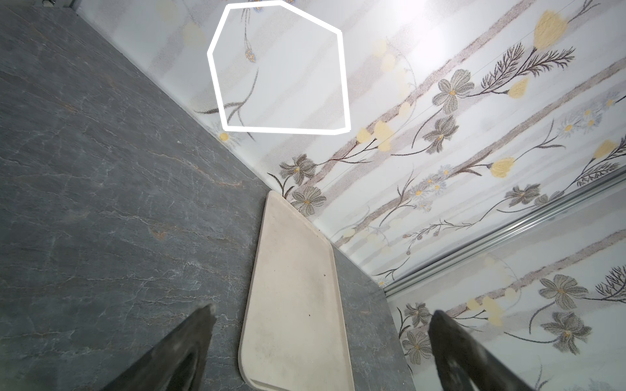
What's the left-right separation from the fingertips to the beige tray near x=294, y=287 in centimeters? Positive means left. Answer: 4.8
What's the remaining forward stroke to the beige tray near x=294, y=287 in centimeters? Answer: 25.3
